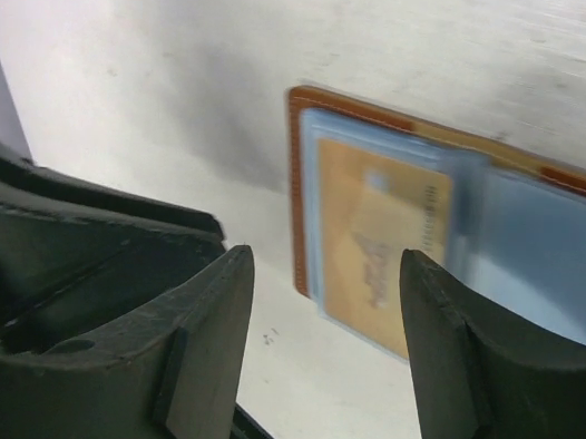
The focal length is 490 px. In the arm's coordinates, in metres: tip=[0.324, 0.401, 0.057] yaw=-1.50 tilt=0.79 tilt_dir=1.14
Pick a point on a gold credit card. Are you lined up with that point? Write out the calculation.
Gold credit card: at (382, 196)
Spot straight below the gripper: (387, 213)
Offset right in the picture ≈ -0.003 m
Offset up in the picture ≈ 0.006 m
Picture right, in the arm's axes = (cos(yaw), sin(yaw)) = (cos(-1.50), sin(-1.50)) = (0.071, -0.997)
Picture up, in the arm's axes = (-sin(yaw), cos(yaw)) = (0.997, 0.071)
Move = offset right * picture right + offset up * picture up = -0.003 * (0.071, -0.997) + 0.006 * (0.997, 0.071) = (0.006, 0.003) m
Goal = tip + move = (0.324, 0.401) + (0.006, 0.003) = (0.330, 0.404) m
Length of the move = sqrt(0.006^2 + 0.003^2) = 0.007 m
Lined up (within 0.02 m)? 0.007 < 0.02, so yes
